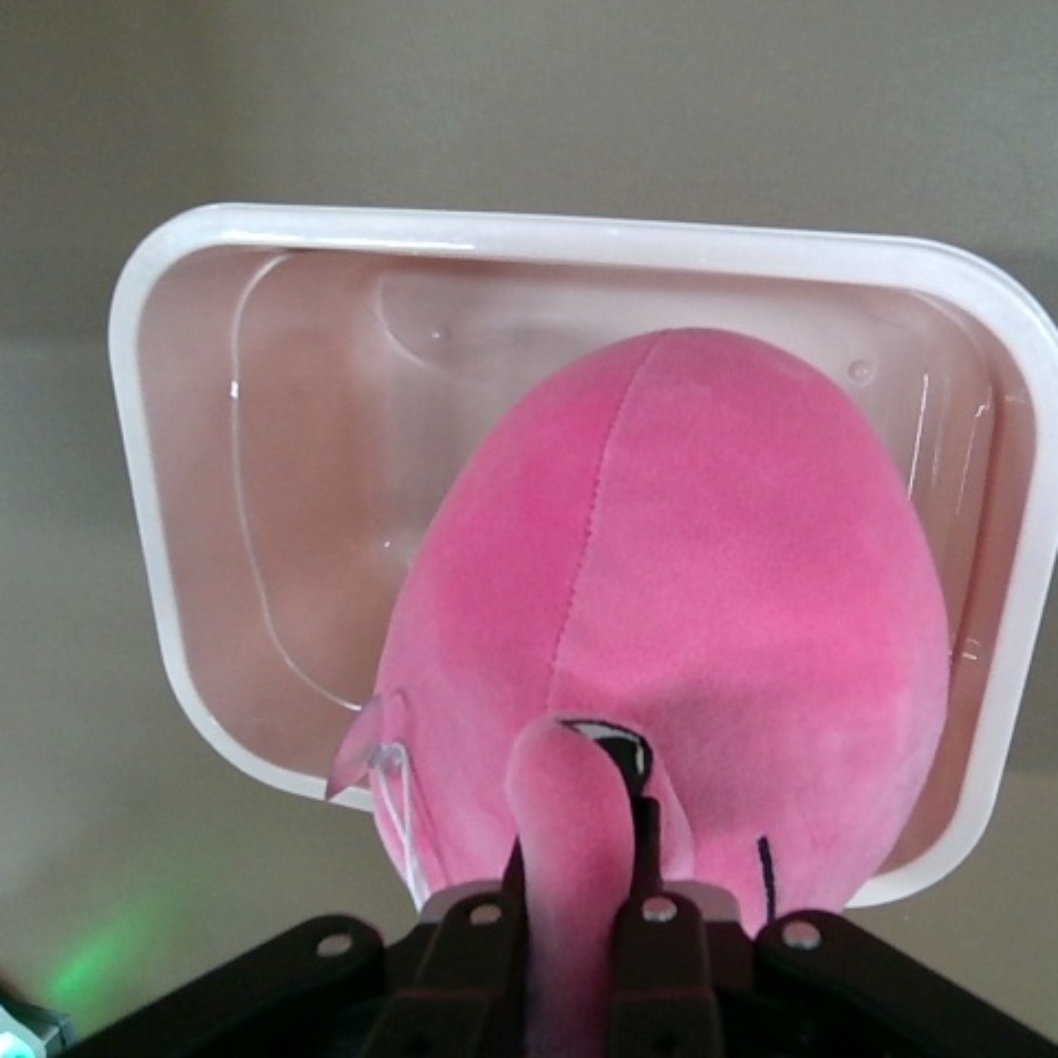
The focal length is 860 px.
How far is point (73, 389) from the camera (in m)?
0.489
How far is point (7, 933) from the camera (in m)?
0.699
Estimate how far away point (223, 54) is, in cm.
39.8
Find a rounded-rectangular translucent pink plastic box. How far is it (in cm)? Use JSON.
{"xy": [318, 362], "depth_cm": 40.0}
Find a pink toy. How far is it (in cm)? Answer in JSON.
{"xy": [675, 556], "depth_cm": 17.4}
